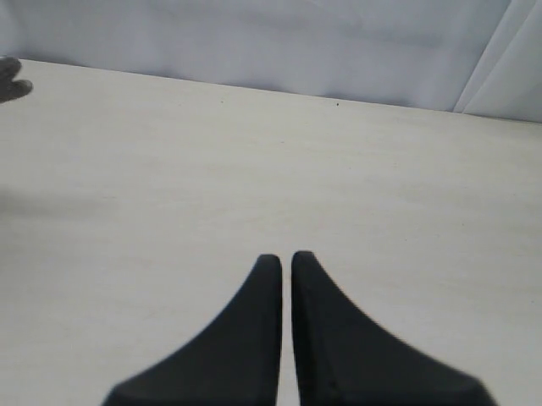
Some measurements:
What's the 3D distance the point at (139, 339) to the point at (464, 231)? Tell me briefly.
Roughly 34.1 cm.
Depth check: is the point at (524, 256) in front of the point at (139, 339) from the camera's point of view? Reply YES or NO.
NO
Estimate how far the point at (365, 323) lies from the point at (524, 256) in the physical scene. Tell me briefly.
approx 42.9 cm
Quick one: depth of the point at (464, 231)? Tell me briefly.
Estimated at 44.9 cm.
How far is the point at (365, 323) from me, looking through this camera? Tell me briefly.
That's 7.8 cm.
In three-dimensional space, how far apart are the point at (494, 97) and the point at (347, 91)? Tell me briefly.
I'd say 23.6 cm.
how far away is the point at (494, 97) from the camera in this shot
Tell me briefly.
Close to 68.2 cm.
